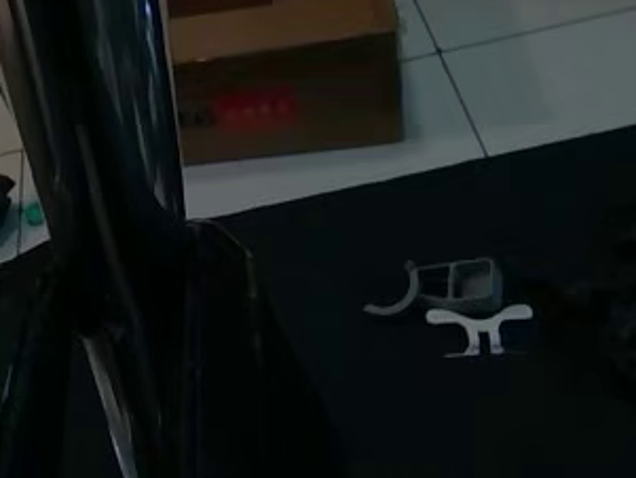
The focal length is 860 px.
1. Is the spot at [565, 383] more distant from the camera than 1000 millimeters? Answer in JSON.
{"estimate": false}
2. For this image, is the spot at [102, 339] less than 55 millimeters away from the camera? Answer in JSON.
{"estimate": false}
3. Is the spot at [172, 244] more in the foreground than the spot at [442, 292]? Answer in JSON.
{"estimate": true}
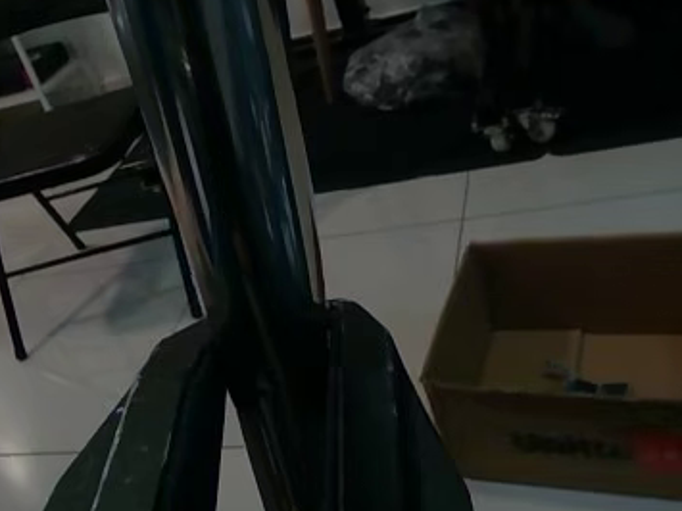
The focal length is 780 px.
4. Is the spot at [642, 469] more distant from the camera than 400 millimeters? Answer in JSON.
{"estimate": true}
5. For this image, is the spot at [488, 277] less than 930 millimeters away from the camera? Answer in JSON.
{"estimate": false}
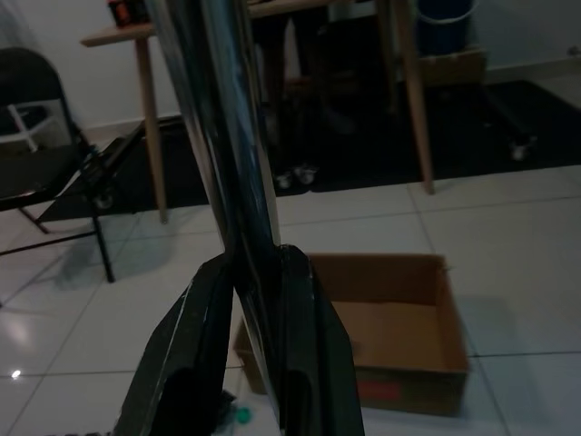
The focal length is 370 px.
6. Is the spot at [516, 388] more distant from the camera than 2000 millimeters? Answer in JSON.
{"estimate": false}
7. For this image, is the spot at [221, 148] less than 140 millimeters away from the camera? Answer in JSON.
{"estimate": true}
